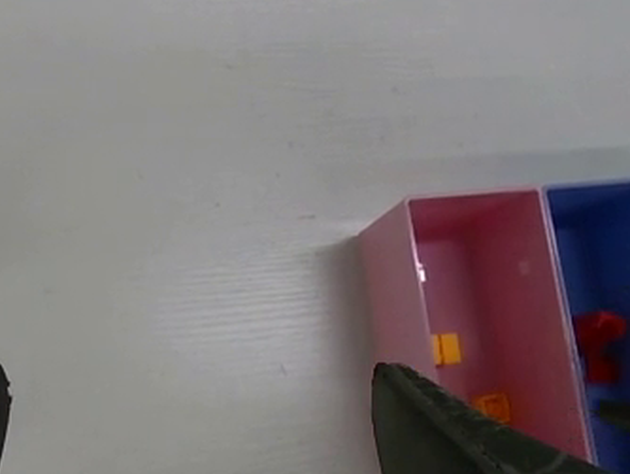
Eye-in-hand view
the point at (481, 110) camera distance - 47.6 centimeters.
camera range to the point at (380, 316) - 41.2 centimeters.
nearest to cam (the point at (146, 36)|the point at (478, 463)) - The point at (478, 463).
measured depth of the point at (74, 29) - 41.4 centimeters.
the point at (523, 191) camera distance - 38.6 centimeters.
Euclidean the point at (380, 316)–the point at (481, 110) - 15.1 centimeters.
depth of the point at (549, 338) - 38.3 centimeters.
